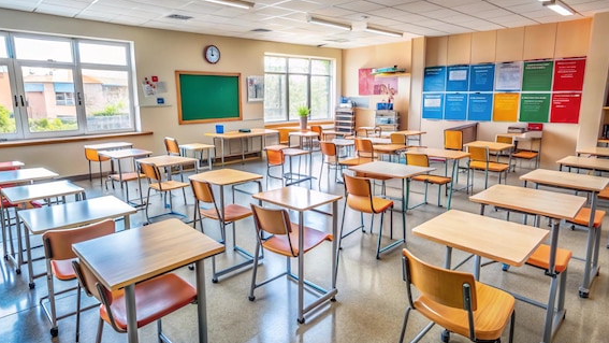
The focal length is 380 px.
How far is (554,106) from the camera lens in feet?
23.6

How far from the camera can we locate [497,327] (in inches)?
65.6

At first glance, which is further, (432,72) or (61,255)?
(432,72)

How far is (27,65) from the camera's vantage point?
6010mm

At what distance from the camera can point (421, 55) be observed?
862 centimetres

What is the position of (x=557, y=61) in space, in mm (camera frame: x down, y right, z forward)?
(-2037, 4710, 7047)

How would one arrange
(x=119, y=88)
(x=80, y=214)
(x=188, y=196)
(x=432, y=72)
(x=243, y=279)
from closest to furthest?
(x=80, y=214) < (x=243, y=279) < (x=188, y=196) < (x=119, y=88) < (x=432, y=72)

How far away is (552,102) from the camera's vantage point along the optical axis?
284 inches

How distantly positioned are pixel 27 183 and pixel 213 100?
4793 mm

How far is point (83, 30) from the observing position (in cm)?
627

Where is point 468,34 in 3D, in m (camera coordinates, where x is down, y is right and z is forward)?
(-2.89, 3.49, 8.02)

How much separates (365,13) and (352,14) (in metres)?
0.21

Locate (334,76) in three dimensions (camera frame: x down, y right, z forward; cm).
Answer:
(-270, 86, 1076)

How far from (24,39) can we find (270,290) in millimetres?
6036

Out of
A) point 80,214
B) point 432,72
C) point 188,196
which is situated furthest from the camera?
point 432,72

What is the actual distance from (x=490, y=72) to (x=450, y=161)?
2.00 m

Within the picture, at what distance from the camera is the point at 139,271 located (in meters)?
1.58

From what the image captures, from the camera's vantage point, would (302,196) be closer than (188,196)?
Yes

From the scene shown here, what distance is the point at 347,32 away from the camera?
7.93 metres

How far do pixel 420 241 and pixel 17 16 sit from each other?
653cm

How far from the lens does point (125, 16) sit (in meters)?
6.05

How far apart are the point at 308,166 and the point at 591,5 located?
5368 millimetres

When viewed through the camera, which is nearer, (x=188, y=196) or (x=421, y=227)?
(x=421, y=227)
